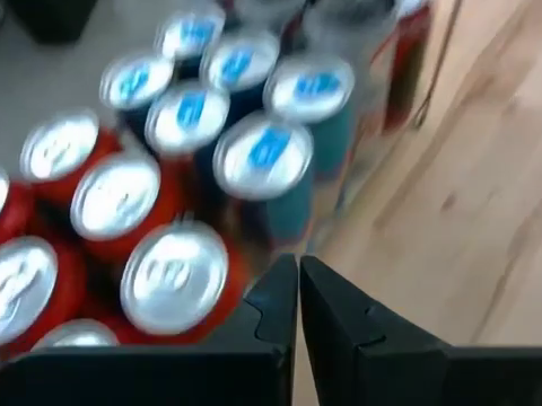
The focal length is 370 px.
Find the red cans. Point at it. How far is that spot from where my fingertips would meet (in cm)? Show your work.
Where the fingertips would meet: pixel (298, 270), depth ≈ 11.0 cm
Red cans: pixel (171, 276), depth ≈ 18.3 cm
Forward = object depth - fingertip depth = 18.3 - 11.0 = 7.3 cm
Right of the fingertips ≈ -5.7 cm
Down from the fingertips ≈ 1.6 cm
Distance = √(forward² + right² + down²) = √(7.3² + (-5.7)² + 1.6²) = 9.4 cm
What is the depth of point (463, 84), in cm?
42.7
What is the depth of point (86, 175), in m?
0.225
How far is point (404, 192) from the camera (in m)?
0.372
